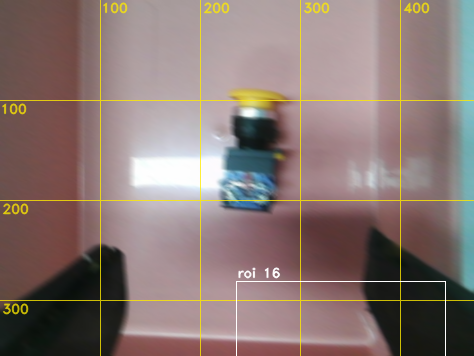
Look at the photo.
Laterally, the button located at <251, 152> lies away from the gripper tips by 0.7 centimetres to the right.
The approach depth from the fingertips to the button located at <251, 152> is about 13.0 centimetres.
